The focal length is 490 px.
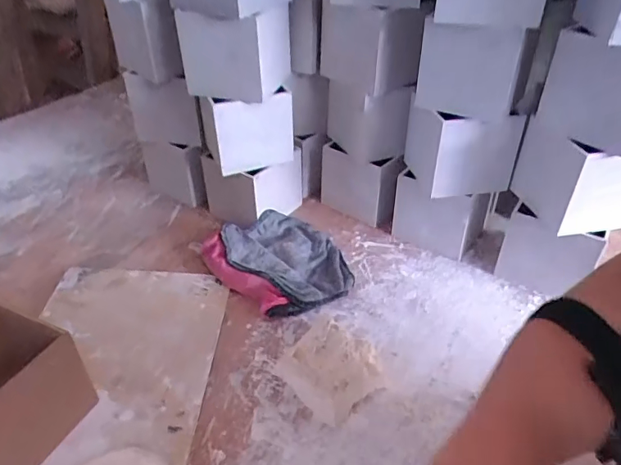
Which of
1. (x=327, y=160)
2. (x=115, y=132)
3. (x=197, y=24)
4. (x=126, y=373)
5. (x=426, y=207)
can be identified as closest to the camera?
(x=126, y=373)

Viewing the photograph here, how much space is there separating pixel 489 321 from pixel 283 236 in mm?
322

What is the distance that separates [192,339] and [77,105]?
3.122 ft

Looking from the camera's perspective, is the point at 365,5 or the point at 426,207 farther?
the point at 426,207

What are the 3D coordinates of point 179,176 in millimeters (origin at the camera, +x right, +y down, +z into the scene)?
(-227, -97, 837)

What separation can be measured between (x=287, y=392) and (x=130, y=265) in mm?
320

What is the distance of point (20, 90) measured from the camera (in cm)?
228.1

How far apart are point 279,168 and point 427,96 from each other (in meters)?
0.247

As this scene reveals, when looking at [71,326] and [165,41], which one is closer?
[71,326]

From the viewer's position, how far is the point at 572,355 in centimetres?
27.1

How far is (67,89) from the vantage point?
2.180 m

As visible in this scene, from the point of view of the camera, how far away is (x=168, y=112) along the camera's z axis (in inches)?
30.11

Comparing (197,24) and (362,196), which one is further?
(362,196)

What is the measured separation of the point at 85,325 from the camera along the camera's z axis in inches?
23.59

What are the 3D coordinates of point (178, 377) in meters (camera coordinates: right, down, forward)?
(-0.147, 0.162, 0.541)

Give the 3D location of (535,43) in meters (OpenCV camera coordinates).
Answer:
(0.254, -0.213, 0.548)

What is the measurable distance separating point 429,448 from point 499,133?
0.374m

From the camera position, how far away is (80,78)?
208.0 centimetres

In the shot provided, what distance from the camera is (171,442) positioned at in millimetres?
483

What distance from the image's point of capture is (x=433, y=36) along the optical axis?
0.508 m

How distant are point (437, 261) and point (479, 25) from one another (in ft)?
1.058

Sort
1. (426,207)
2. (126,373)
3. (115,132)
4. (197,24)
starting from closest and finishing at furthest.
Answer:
(126,373) < (197,24) < (426,207) < (115,132)

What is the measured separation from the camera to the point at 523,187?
610 mm
